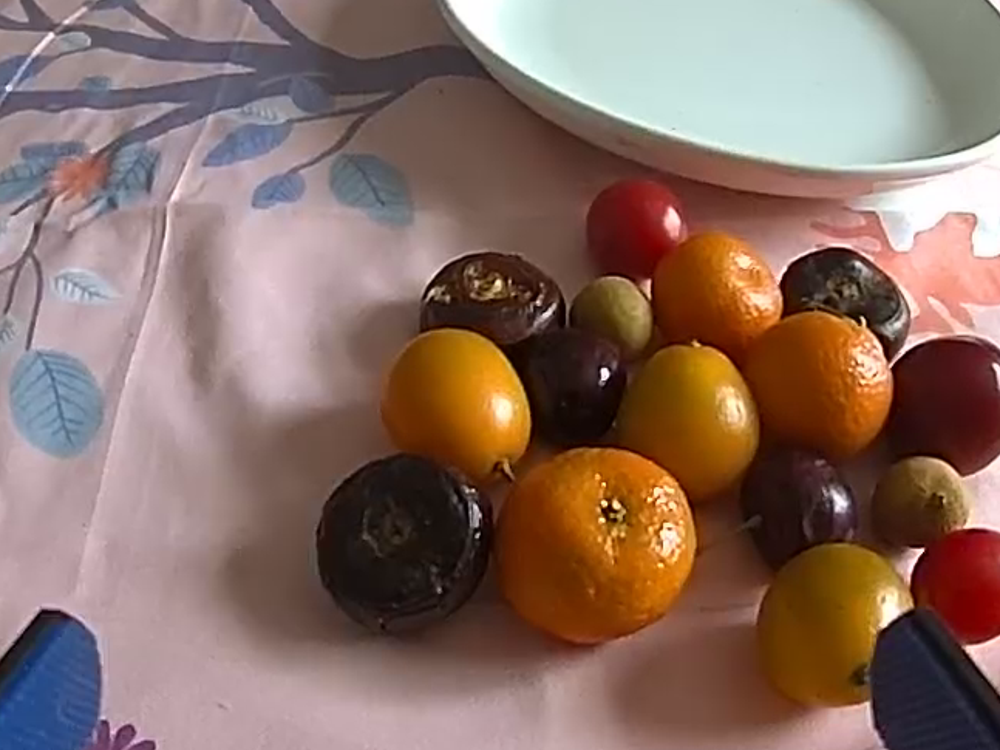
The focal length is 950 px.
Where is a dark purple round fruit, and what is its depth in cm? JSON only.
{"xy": [407, 525], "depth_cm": 20.8}
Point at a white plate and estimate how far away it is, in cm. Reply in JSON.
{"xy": [708, 30], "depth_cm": 39.0}
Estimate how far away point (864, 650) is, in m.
0.180
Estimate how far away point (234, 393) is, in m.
0.259
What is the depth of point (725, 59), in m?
0.374
